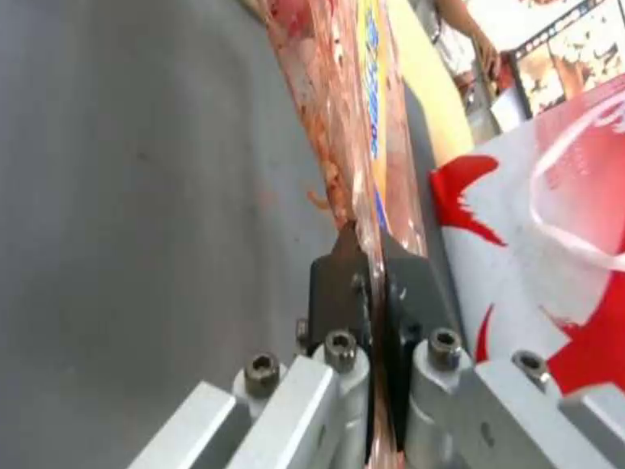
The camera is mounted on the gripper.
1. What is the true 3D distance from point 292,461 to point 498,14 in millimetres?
2270 millimeters
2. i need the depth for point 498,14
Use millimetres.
1946 millimeters
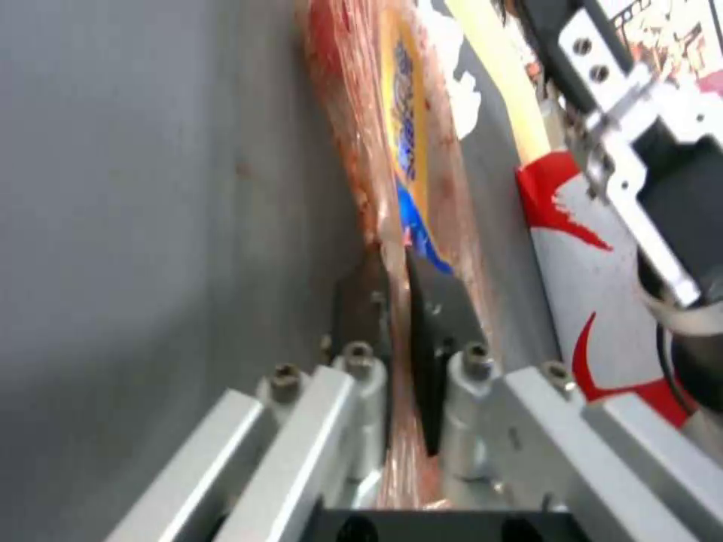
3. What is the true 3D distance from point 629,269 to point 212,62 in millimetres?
359 millimeters
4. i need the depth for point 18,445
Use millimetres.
66 millimeters
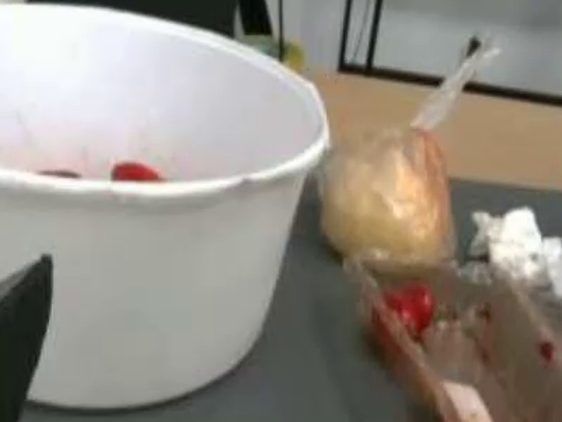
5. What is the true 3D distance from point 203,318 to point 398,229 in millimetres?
169 millimeters
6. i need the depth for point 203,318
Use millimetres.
300 millimeters
